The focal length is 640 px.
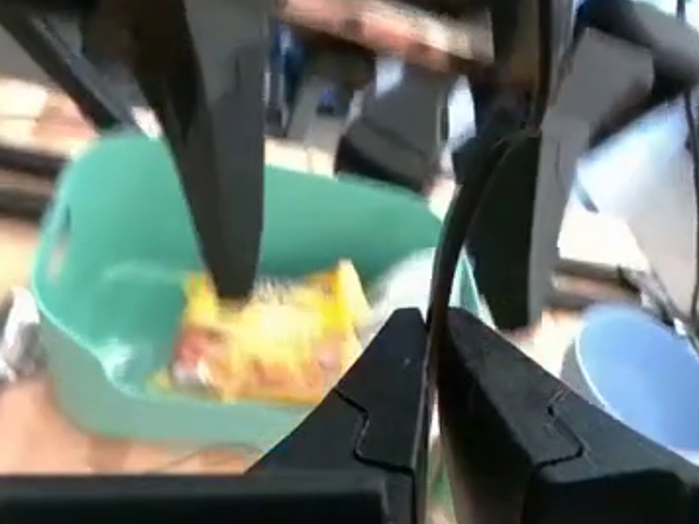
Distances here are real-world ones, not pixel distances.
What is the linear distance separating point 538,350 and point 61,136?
49.6cm

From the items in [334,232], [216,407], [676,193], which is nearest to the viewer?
[216,407]

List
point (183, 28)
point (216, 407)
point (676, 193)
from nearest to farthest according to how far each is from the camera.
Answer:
1. point (183, 28)
2. point (216, 407)
3. point (676, 193)

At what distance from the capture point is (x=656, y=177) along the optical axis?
10.390ft

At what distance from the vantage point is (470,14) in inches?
6.43

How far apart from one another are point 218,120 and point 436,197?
16.44 inches

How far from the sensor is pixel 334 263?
530 millimetres

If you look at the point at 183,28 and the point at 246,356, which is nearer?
the point at 183,28

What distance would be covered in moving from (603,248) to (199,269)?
496 millimetres

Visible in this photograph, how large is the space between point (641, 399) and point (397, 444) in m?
0.592

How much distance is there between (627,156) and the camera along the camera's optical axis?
322.7 centimetres

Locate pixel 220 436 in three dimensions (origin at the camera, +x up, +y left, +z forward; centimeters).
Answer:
(-11.0, 8.0, 41.2)

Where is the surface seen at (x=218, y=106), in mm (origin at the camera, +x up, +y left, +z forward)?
(30, 25, 124)

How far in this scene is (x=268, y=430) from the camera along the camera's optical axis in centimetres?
40.9

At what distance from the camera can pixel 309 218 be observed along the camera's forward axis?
0.508m

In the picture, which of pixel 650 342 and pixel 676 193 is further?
pixel 676 193

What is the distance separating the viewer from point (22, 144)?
0.549 metres

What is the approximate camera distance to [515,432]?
6.8 centimetres

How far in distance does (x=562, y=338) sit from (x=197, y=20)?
0.584m

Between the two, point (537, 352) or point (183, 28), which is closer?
point (183, 28)

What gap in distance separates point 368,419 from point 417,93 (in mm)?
447

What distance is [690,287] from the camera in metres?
2.493

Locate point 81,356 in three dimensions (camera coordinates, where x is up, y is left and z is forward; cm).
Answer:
(-5.0, 14.4, 35.3)
